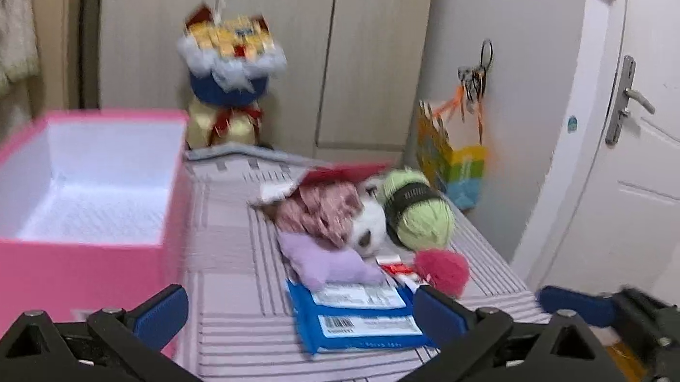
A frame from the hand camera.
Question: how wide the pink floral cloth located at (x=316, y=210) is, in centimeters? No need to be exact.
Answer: 5 cm.

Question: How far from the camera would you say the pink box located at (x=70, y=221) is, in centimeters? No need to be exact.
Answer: 37 cm.

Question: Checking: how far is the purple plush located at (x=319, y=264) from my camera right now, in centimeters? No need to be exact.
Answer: 32 cm.

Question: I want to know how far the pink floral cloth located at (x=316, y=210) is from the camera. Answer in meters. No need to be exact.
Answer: 0.34 m.

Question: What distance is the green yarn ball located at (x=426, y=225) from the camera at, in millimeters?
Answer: 403 mm.

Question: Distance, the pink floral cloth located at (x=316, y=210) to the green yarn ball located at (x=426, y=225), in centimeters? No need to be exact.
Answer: 15 cm.

